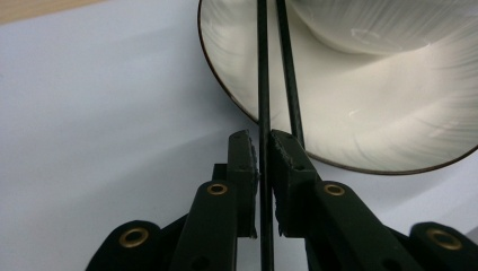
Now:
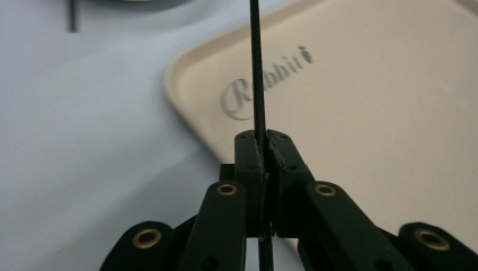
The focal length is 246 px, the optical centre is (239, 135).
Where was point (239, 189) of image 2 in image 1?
on the gripper
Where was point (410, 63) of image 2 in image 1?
out of view
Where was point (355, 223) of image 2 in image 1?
on the gripper
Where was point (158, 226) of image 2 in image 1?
on the gripper
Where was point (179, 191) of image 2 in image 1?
out of view
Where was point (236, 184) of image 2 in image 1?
on the gripper
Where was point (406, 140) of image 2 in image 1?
out of view
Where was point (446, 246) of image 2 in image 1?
on the gripper
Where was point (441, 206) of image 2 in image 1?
out of view
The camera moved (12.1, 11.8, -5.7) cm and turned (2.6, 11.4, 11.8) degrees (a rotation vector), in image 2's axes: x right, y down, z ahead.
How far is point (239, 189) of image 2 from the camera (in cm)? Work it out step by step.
Same point in image 1: it moves with the camera, so can't triangulate
Depth by eye ≈ 7.1 cm
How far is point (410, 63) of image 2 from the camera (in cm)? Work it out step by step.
Same point in image 1: out of view, so can't triangulate
Depth by eye ≈ 23.9 cm
